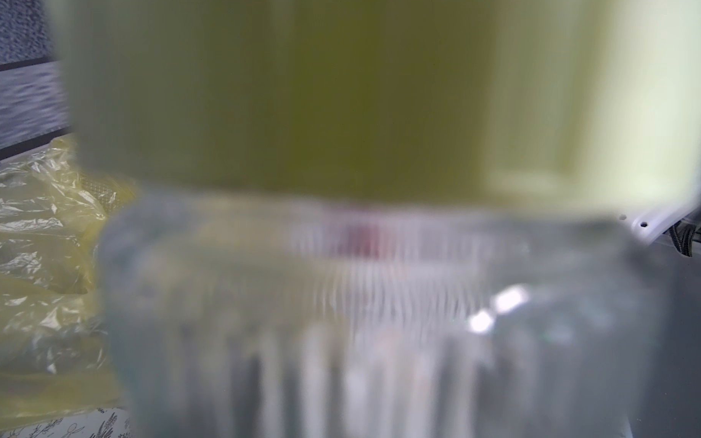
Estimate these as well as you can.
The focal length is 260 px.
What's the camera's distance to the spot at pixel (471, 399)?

Around 13.9 cm.

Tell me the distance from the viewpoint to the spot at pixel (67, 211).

Around 21.4 cm.

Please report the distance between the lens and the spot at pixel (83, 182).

Around 22.9 cm.

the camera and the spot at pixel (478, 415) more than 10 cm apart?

No.

